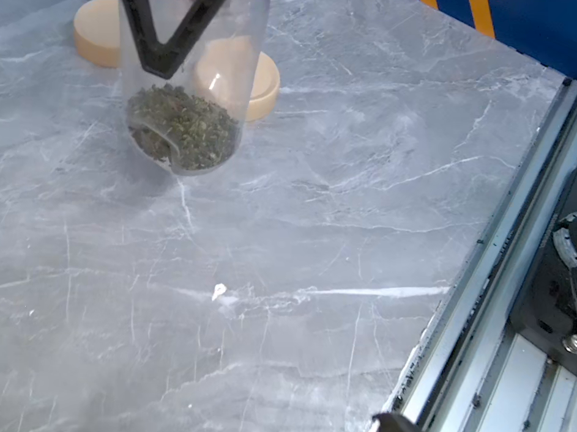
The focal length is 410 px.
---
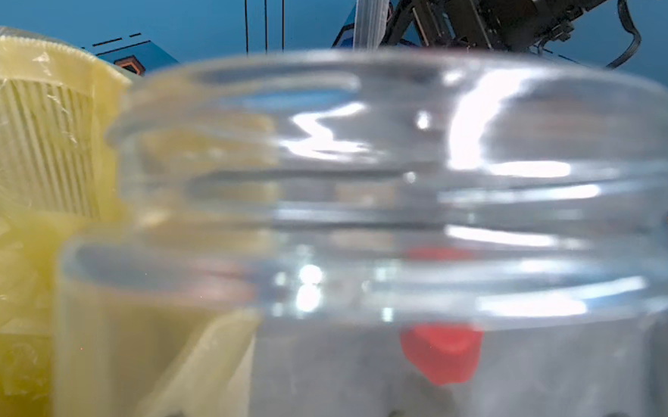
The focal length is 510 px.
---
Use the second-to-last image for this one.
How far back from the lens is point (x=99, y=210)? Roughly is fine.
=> About 29 cm.
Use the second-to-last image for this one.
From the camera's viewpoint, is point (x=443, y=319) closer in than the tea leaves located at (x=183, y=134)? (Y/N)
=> N.
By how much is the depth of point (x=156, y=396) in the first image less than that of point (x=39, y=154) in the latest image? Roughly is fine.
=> 5 cm.
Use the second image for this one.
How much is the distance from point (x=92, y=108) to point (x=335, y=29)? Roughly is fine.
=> About 67 cm.
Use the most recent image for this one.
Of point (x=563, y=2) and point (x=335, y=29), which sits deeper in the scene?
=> Point (x=335, y=29).
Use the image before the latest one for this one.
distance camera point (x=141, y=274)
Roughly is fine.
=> About 28 cm.
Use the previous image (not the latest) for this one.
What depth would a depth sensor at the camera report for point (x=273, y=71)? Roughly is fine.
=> About 40 cm.
